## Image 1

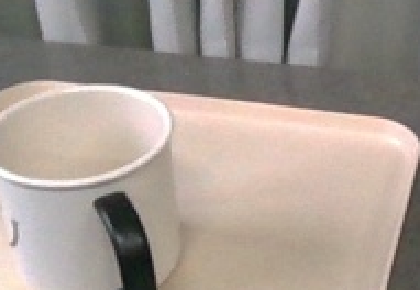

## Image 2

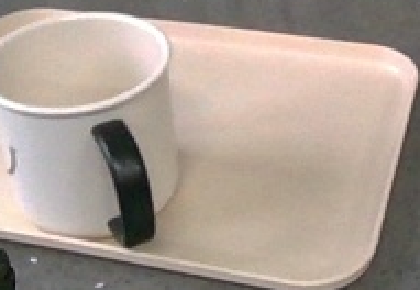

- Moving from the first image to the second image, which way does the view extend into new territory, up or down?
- down
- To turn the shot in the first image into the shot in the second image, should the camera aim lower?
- yes
